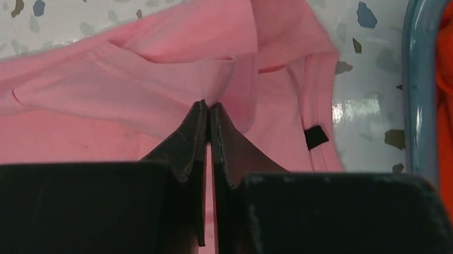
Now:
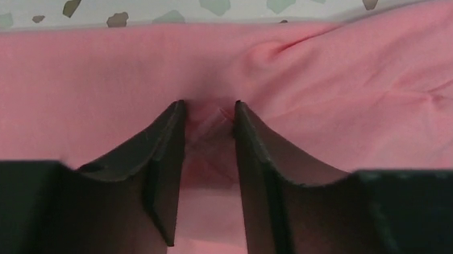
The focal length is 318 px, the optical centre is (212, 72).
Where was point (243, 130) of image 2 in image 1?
on the gripper
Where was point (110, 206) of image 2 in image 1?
on the gripper
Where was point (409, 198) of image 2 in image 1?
on the gripper
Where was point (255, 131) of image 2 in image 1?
on the gripper
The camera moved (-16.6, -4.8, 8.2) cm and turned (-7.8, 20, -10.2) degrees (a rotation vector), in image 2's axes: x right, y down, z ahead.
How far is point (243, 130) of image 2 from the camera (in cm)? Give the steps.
In image 1: it moves with the camera, so can't triangulate
Depth by eye: about 10.7 cm
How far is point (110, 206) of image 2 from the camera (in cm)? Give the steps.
In image 1: it moves with the camera, so can't triangulate
Depth by eye: about 4.9 cm
